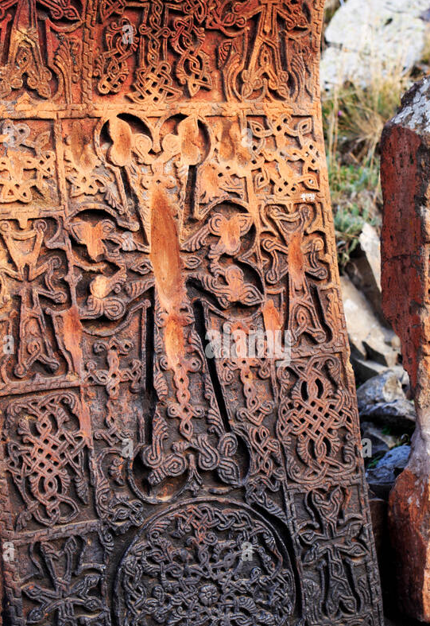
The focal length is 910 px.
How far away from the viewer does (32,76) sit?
8.34 ft

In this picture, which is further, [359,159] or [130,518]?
[359,159]

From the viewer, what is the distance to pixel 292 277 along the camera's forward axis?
9.12 ft

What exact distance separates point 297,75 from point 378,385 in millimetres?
1687

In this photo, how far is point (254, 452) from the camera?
2665mm

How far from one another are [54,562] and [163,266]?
0.89 metres

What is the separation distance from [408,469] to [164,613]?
0.91 m

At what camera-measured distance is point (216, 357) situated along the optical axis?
2.67 m

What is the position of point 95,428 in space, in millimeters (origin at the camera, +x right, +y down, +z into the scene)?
(-333, 322, 2526)

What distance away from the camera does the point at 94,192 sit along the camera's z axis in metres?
2.58

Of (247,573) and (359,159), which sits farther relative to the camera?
(359,159)

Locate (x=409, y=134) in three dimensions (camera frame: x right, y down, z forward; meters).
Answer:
(0.59, -0.54, 2.78)

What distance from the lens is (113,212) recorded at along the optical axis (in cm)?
258

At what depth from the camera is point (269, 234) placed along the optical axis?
9.10 ft

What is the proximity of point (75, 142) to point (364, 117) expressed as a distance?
3774 millimetres

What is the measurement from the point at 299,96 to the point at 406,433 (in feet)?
5.13

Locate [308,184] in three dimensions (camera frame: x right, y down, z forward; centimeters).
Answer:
(29, -40, 282)

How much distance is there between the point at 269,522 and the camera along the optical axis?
8.73 feet

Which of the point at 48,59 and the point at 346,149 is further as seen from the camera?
the point at 346,149

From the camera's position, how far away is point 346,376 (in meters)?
2.80

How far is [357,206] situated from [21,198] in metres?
3.05
